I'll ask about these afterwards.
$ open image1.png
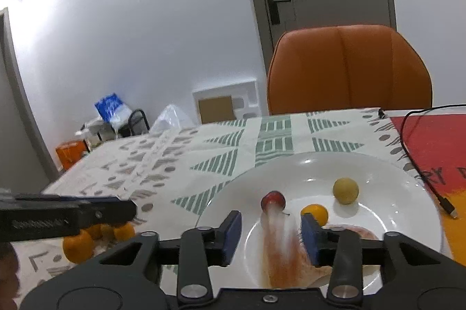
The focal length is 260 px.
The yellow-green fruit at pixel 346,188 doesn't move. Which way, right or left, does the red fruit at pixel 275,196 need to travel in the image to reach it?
right
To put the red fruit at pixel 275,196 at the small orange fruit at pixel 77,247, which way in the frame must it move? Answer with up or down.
down
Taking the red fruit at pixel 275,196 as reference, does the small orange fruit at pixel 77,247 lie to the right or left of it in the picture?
left
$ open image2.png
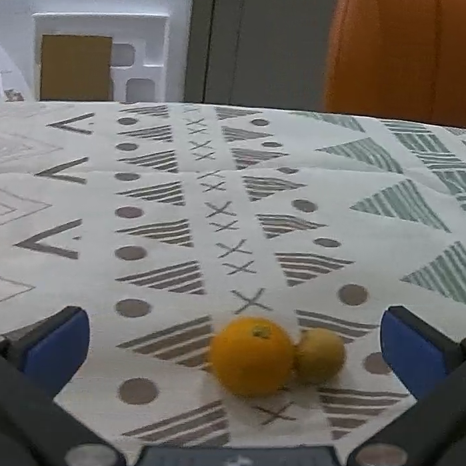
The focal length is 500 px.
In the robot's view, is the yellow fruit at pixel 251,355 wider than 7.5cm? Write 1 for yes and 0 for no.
0
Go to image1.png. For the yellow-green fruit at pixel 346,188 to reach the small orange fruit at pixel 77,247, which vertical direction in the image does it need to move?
down
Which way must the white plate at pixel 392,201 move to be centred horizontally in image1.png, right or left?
left
